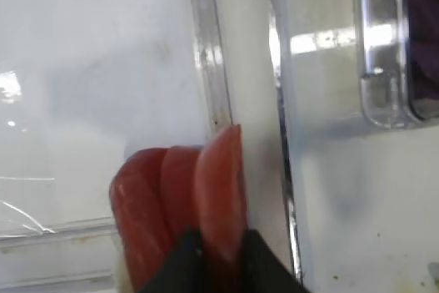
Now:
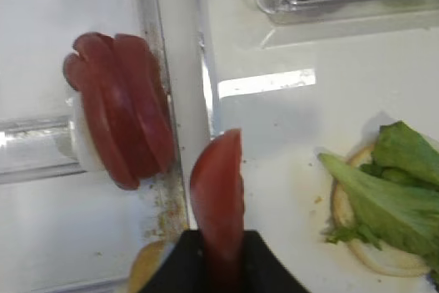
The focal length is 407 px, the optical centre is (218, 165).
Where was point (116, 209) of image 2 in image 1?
out of view
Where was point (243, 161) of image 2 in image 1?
[333, 277]
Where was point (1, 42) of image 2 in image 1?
[50, 137]
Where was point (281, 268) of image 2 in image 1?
on the gripper
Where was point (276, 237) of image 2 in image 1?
out of view
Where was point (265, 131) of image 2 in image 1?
[364, 242]
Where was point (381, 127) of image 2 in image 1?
out of view
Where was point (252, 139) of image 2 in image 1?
[347, 251]
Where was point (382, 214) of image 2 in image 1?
out of view
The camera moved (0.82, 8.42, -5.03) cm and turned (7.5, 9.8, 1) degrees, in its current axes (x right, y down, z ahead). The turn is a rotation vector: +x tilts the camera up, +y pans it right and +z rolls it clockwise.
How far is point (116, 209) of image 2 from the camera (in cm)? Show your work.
Same point in image 1: out of view, so can't triangulate
Depth ≈ 24.6 cm
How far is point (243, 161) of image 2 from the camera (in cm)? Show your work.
Same point in image 1: (333, 277)
Lens distortion: small
With the camera's turn undone = (333, 277) rotated by (-7.5, -9.8, -1) degrees = (266, 330)
Parallax in y = 330 - 161 = 169 px
Pixels from centre = 330 - 165 = 165 px
Depth = (focal length * move down - pixels from centre * move ahead) / parallax = (407 * 8.42 - 165 * (-5.03)) / 169 = (3426.94 - (-829.95)) / 169 = 4256.89 / 169 = 25.2 cm
